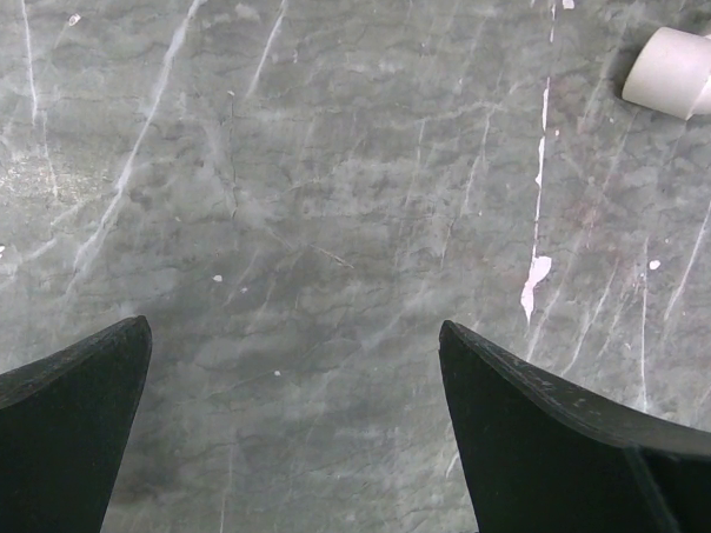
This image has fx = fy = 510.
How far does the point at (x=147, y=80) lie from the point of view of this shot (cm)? 17.1 centimetres
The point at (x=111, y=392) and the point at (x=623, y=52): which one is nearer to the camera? the point at (x=111, y=392)
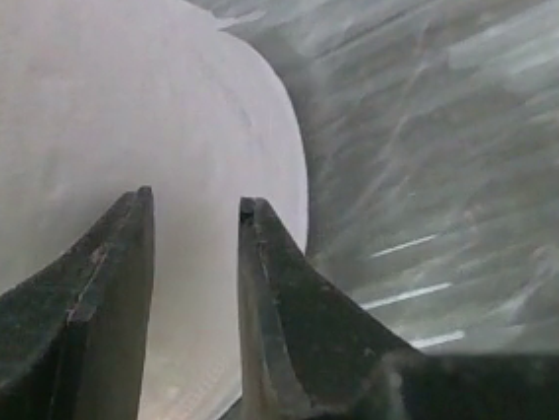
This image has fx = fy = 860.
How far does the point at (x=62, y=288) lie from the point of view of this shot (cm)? 9.8 centimetres
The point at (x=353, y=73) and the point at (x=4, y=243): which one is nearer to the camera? the point at (x=4, y=243)
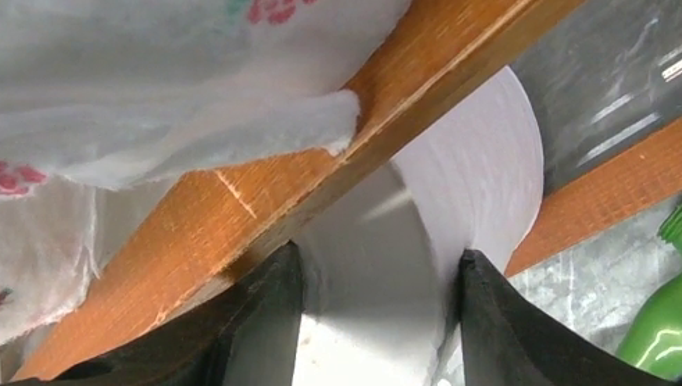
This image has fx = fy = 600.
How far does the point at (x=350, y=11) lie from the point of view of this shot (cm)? 6.8 centimetres
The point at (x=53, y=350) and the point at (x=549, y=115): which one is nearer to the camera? the point at (x=53, y=350)
